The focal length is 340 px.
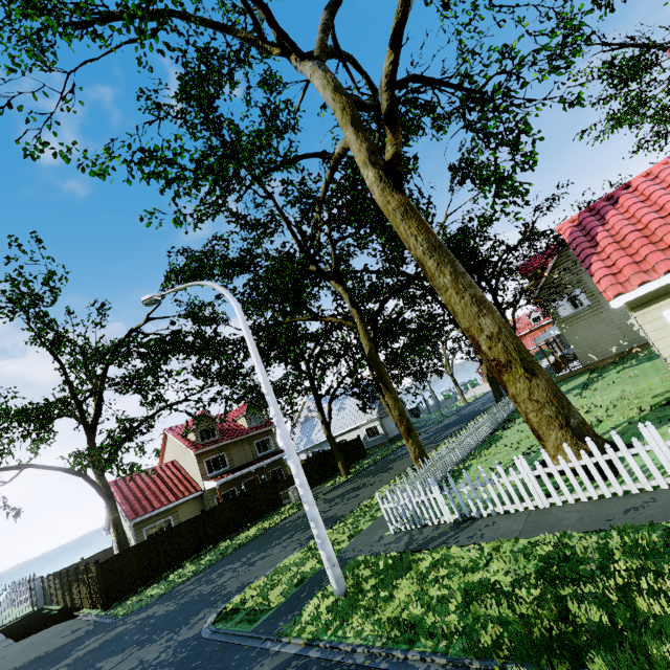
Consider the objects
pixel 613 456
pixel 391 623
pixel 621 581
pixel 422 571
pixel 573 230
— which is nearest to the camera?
pixel 621 581

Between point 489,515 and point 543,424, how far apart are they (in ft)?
8.37

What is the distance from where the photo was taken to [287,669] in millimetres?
5727

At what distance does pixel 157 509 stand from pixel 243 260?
19077 mm

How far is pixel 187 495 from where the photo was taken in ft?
86.9

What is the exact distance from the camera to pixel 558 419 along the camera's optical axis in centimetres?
803

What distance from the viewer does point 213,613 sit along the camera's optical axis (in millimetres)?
9766

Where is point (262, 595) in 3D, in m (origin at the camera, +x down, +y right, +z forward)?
(7.24, -2.02, 9.32)

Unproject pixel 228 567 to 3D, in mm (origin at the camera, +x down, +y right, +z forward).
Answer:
(9930, -4530, 14281)

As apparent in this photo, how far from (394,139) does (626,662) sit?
11.9m

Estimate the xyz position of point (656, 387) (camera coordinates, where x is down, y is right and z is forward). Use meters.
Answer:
(1.86, 11.34, 11.80)

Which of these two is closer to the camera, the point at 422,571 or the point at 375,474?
the point at 422,571

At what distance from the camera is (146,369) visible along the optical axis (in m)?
21.3

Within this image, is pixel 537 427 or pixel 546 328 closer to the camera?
pixel 537 427

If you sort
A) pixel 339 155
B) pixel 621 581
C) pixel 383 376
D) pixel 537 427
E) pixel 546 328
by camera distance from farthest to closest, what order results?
1. pixel 546 328
2. pixel 383 376
3. pixel 339 155
4. pixel 537 427
5. pixel 621 581

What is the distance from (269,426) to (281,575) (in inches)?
916

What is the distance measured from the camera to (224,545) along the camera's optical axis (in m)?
18.6

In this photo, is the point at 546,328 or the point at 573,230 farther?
the point at 546,328

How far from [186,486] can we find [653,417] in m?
28.9

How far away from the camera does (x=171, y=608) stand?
12086mm

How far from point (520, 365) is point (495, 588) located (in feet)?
16.6

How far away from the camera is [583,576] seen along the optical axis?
4.67 metres

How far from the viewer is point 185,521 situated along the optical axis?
20469 mm
